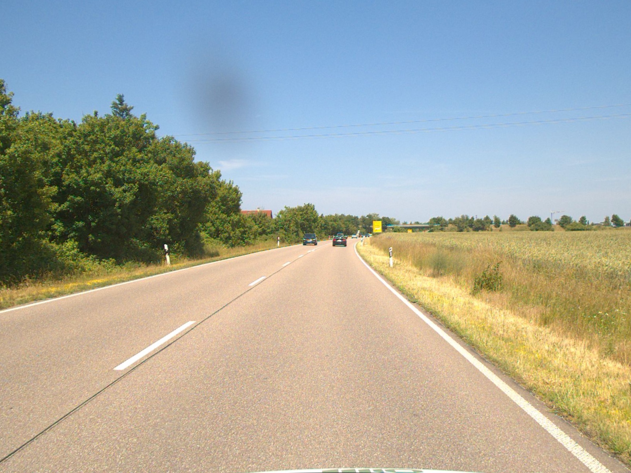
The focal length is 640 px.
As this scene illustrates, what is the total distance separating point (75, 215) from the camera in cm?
3335

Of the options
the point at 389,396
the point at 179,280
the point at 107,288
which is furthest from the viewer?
the point at 179,280

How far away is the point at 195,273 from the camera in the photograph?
25537mm

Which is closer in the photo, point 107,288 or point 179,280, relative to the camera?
point 107,288

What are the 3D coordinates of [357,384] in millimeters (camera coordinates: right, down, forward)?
(440, 1450, 6564)

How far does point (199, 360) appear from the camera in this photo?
7874mm

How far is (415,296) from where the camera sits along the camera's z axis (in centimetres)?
1547

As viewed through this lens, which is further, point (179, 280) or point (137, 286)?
point (179, 280)

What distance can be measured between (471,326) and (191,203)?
3267 cm

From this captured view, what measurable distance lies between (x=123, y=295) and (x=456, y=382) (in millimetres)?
11394

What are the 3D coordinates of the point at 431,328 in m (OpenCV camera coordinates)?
(1.94, 1.46, 10.57)

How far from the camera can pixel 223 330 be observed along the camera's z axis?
10.2 meters

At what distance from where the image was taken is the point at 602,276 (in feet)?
58.5

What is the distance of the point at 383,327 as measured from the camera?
422 inches

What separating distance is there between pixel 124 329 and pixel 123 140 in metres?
21.8

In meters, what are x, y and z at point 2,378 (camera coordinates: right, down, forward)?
(-3.33, 1.44, 6.93)

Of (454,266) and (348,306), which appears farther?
(454,266)

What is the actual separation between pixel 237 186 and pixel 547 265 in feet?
137

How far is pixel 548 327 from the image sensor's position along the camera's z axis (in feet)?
38.9

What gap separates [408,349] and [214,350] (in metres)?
2.62

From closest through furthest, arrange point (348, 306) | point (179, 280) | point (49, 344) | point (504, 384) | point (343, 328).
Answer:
point (504, 384), point (49, 344), point (343, 328), point (348, 306), point (179, 280)

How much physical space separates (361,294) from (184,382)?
1020cm

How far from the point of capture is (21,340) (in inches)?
368
